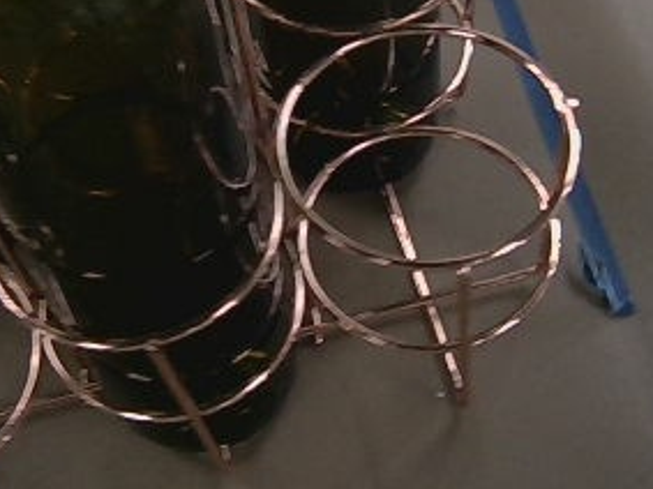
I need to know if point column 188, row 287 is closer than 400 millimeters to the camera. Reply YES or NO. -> YES
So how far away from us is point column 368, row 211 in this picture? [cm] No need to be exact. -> Point column 368, row 211 sits about 43 centimeters away.
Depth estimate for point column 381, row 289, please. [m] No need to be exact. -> Roughly 0.42 meters.
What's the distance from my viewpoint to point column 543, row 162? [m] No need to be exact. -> Somewhere near 0.44 meters.
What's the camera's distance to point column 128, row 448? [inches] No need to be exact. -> Looks like 15 inches.
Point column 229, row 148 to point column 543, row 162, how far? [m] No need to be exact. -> ~0.21 meters
